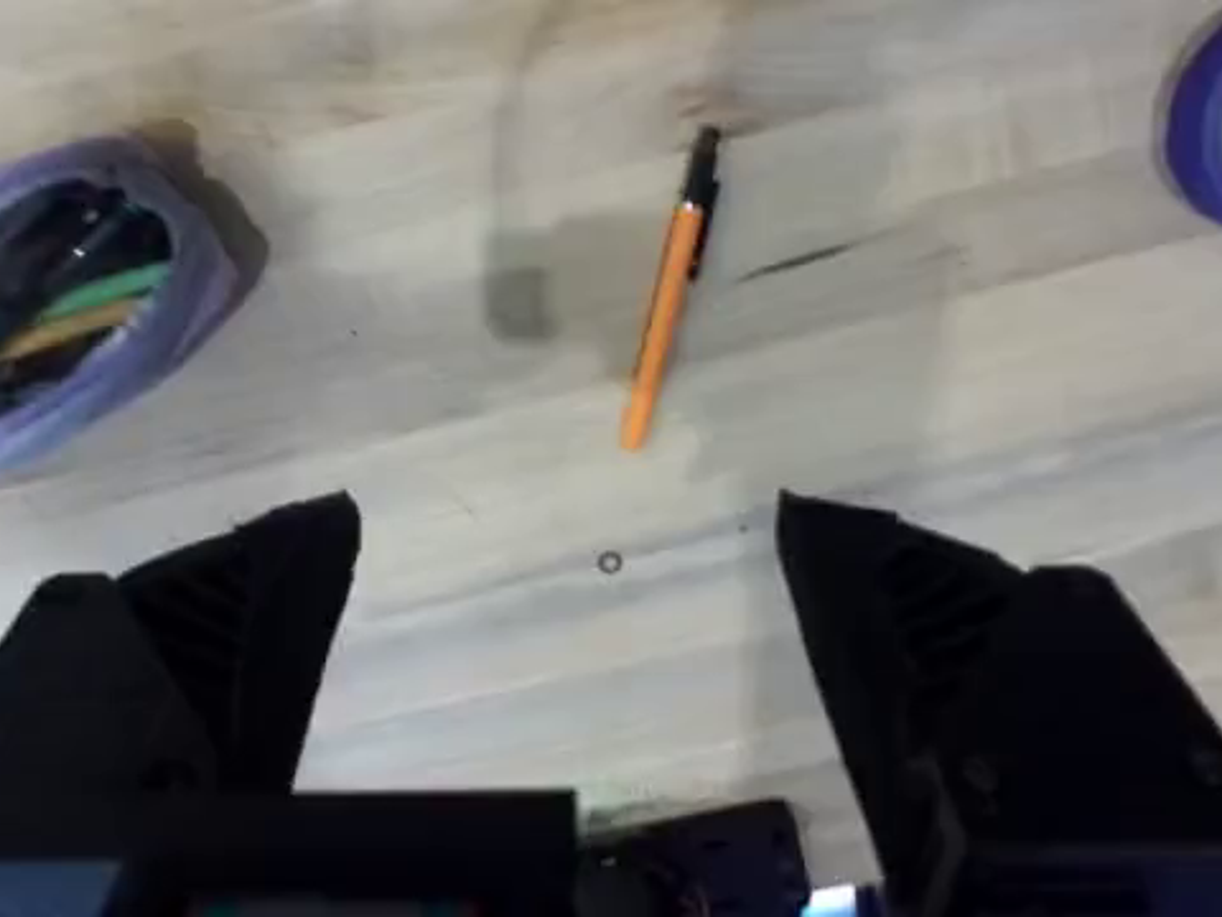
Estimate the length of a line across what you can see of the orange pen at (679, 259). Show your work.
True size ≈ 14.4 cm
Opposite edges: (628, 449), (716, 127)
Size in the image = √((716 − 628)² + (449 − 127)²) = 334 px
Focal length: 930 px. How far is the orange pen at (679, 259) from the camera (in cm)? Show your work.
Distance = focal length × true size / size in the image = 930 × 14.4 / 334 = 40.1 cm
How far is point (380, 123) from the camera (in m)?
0.397
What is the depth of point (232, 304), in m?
0.421
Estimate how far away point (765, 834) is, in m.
0.483
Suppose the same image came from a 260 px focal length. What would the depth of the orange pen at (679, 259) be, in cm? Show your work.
Distance = focal length × true size / size in the image = 260 × 14.4 / 334 = 11.2 cm
